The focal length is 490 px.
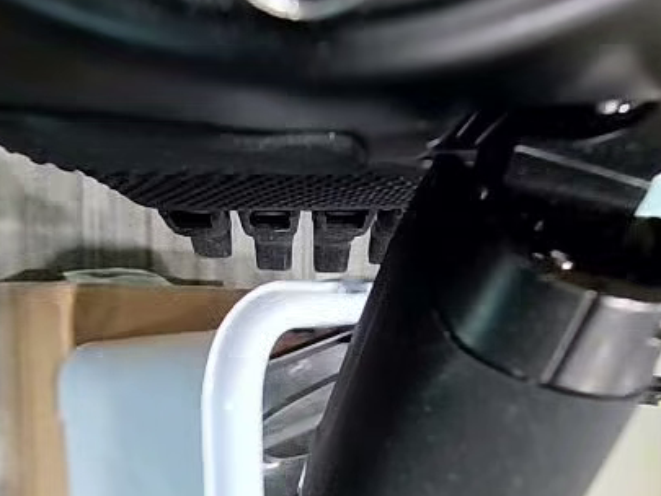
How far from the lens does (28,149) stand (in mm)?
65

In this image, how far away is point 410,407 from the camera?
0.066 meters

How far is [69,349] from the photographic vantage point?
46.5cm

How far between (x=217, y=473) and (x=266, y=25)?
0.807ft

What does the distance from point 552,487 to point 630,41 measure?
0.054 m

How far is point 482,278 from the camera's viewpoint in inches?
2.38

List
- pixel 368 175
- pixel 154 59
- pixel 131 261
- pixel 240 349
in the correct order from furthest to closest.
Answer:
pixel 131 261
pixel 240 349
pixel 368 175
pixel 154 59

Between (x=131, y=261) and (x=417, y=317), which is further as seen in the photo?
(x=131, y=261)

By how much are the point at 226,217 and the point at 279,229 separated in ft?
0.108

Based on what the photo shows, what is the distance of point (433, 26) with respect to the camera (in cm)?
5.0

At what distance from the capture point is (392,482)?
0.224 feet

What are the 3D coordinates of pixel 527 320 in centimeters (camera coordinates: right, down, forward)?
(2.3, 0.9, 5.9)

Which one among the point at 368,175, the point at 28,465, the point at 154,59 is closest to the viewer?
the point at 154,59

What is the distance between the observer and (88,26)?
4.9 cm

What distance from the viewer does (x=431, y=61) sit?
0.172 feet

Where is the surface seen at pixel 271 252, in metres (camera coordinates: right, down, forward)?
(-0.022, 0.002, 0.188)

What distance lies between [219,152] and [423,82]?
2.6 cm

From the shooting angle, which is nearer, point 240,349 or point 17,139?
point 17,139

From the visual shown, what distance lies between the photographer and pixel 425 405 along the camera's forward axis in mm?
65

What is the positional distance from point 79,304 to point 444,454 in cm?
47.7

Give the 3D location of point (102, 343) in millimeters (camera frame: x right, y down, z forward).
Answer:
(-211, 88, 443)

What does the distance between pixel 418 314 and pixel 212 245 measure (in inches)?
4.21
